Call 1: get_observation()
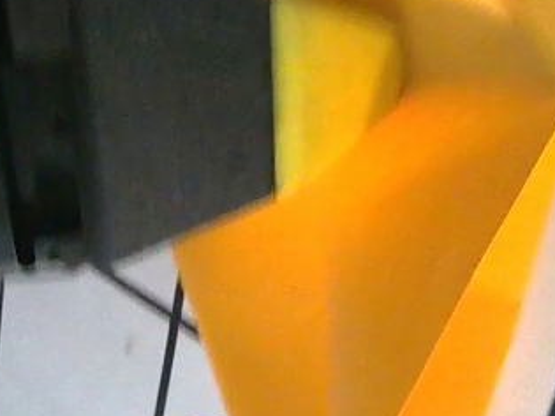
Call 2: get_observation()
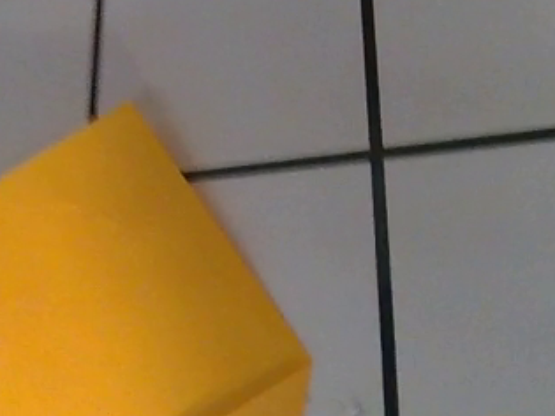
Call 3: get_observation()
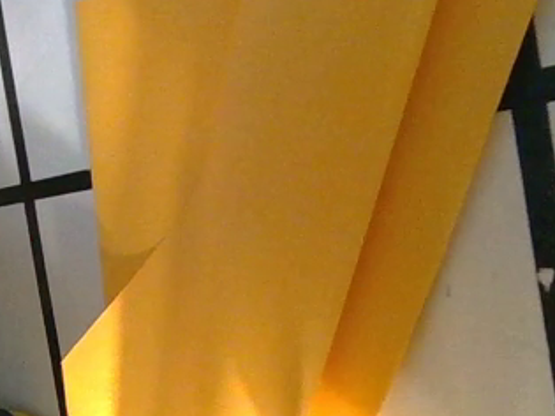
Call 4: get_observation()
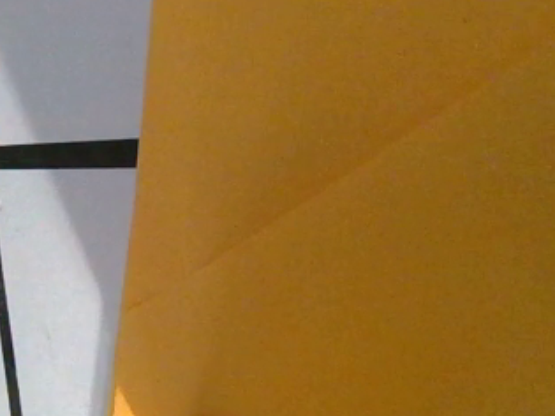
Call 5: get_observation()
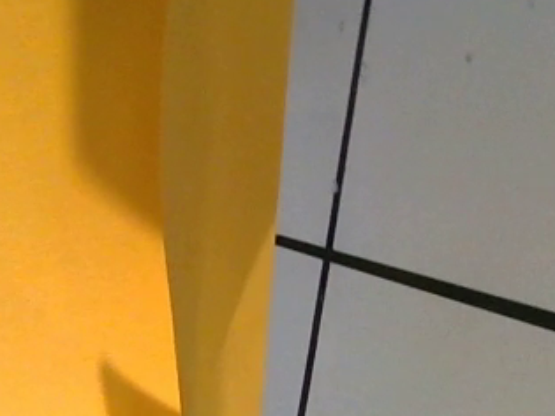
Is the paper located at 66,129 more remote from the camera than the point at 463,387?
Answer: No.
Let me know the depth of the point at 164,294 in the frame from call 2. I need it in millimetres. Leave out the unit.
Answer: 211
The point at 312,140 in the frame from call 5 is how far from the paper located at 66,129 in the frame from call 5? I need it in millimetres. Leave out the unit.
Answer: 137
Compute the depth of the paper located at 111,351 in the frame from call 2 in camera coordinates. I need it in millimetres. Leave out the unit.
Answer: 206
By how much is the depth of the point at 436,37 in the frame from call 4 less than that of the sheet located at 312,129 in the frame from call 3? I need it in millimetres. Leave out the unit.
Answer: 27
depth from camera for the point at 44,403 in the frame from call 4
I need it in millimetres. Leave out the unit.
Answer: 115
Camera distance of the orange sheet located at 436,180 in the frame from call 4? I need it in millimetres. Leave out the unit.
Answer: 66
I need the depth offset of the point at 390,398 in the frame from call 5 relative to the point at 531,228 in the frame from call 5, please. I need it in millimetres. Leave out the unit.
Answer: 30
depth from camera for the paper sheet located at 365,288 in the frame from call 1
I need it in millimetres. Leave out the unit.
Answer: 153
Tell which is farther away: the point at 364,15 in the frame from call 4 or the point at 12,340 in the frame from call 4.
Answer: point at 12,340 in the frame from call 4
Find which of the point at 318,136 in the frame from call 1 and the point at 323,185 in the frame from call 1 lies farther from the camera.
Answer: point at 323,185 in the frame from call 1
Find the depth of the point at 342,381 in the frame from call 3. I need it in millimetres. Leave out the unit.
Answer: 103
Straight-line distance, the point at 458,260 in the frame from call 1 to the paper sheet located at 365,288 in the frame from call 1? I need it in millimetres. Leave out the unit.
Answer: 23
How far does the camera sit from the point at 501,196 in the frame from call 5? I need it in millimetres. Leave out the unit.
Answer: 166
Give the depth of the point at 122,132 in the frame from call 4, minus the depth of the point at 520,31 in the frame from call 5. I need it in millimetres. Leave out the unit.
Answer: -74
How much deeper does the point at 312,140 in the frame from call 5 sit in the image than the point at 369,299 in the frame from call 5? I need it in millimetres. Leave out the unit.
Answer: 33
